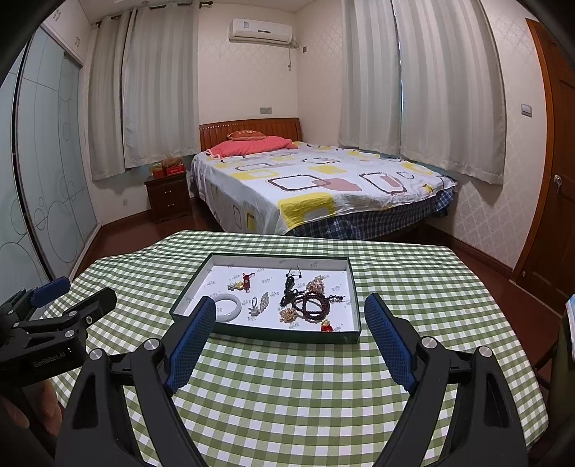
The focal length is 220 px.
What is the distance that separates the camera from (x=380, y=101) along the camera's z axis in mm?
1529

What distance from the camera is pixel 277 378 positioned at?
27.1 centimetres

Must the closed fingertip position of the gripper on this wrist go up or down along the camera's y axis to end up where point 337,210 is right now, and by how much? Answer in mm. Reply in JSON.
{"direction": "up", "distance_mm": 147}

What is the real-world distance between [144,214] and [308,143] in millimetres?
2261

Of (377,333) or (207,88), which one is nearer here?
(377,333)

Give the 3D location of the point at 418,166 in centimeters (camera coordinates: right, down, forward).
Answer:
(96.9, -55.7, 139.9)

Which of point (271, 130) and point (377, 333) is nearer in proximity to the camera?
point (377, 333)

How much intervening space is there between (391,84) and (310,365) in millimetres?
1992

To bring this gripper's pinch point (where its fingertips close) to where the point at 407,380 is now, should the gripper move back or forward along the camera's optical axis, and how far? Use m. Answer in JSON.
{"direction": "back", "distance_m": 0.068}

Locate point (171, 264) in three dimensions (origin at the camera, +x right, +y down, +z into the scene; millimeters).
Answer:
(-320, 64, 532)

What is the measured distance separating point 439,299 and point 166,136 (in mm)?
2591

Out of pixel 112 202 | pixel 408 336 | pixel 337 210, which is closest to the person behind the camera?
pixel 408 336

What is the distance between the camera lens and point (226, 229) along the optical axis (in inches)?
52.20

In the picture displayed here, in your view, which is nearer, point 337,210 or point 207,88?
point 337,210

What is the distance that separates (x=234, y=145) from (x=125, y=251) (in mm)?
1496

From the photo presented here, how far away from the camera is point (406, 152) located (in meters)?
1.548

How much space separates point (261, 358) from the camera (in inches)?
11.90

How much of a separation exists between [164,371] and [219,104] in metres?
2.821

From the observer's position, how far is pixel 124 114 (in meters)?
1.518

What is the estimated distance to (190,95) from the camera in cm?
184.1

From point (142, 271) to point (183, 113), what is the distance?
217.0 cm

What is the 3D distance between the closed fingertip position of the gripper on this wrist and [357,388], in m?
0.226

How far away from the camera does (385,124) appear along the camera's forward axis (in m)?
1.579

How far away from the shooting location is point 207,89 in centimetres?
201.7

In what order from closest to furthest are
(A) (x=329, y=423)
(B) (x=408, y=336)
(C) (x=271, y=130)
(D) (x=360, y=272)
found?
(B) (x=408, y=336)
(A) (x=329, y=423)
(D) (x=360, y=272)
(C) (x=271, y=130)

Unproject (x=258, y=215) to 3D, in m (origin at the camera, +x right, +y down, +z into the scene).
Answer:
(-0.119, -0.094, 0.814)

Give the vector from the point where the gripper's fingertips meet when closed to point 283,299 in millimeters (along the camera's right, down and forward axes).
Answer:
(-15, 75, 280)
